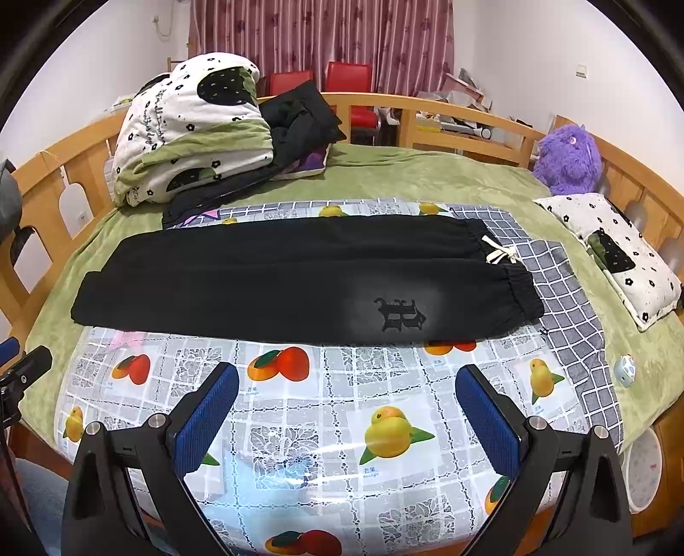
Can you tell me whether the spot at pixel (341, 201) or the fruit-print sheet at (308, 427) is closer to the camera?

the fruit-print sheet at (308, 427)

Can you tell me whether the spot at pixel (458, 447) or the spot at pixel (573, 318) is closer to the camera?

the spot at pixel (458, 447)

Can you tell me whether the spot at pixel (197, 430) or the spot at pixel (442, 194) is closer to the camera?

the spot at pixel (197, 430)

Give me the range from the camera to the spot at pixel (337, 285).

about 39.8 cm

